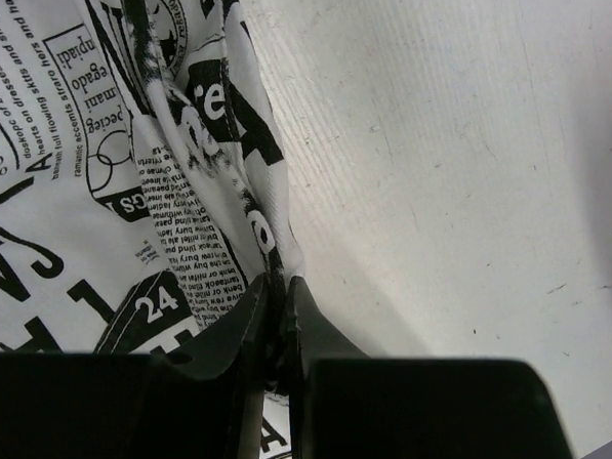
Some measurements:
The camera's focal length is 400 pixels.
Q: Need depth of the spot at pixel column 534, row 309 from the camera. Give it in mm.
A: 296 mm
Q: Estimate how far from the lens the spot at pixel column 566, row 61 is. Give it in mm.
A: 243 mm
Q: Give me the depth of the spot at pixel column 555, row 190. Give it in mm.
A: 269 mm
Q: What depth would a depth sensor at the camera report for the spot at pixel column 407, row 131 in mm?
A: 235 mm
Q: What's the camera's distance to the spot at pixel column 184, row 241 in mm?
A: 149 mm
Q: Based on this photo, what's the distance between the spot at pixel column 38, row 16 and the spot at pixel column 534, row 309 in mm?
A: 347 mm
